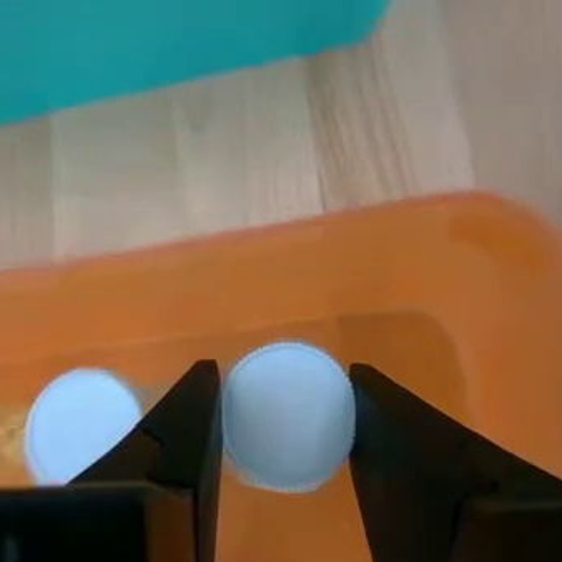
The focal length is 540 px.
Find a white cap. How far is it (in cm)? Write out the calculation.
Location: (290, 391)
Endpoints: (289, 343), (289, 491)
Span in pixels = 491 - 343 = 148 px
Physical span: about 2.6 cm
Depth = focal length * physical span / span in pixels = 540 * 2.6 / 148 = 9.5 cm
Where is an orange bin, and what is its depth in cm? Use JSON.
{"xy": [426, 285], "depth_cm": 16.4}
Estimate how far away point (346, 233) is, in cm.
17.2
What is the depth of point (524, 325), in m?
0.156
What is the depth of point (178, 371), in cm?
17.4
